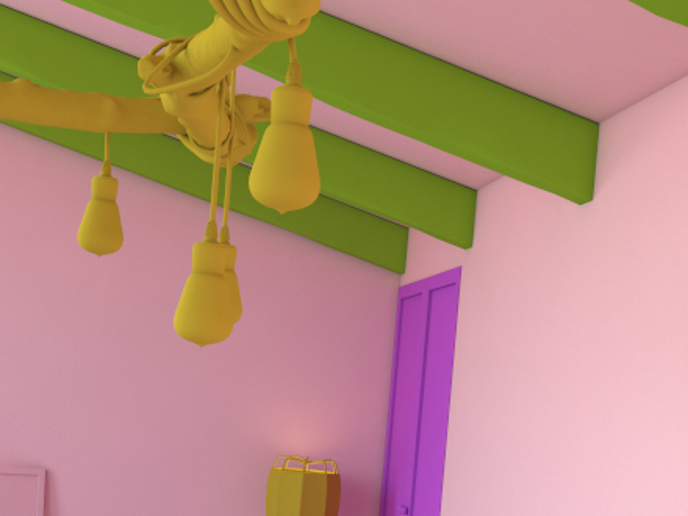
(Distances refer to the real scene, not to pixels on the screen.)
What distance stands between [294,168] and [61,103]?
1.19m

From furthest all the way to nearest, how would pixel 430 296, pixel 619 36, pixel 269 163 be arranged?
pixel 430 296 → pixel 619 36 → pixel 269 163

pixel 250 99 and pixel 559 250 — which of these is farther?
pixel 559 250

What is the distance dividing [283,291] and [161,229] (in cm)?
84

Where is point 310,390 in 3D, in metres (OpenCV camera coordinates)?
(-0.21, 0.82, 8.57)

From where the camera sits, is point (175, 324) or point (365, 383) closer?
point (175, 324)

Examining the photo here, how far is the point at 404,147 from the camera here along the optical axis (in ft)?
21.5

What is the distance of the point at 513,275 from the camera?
604cm

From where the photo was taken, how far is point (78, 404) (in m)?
8.36

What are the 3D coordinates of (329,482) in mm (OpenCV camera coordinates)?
(-87, 1316, 8057)

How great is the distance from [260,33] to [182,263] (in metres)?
6.68

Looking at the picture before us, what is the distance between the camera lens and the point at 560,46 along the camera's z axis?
4455mm

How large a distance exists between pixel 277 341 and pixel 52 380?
1389 mm

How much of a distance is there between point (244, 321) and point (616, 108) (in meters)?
4.10

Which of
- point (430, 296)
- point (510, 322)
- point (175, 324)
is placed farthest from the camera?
point (430, 296)

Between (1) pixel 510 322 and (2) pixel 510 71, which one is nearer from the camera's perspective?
(2) pixel 510 71

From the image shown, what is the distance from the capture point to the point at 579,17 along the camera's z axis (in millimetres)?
4163

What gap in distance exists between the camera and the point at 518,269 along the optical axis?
598 cm

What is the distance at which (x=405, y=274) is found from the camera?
8.55 meters

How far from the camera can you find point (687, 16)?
313cm

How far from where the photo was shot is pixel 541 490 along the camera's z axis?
528 centimetres

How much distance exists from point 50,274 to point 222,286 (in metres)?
6.24

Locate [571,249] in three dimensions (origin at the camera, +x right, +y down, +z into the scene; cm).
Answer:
(86, -3, 526)
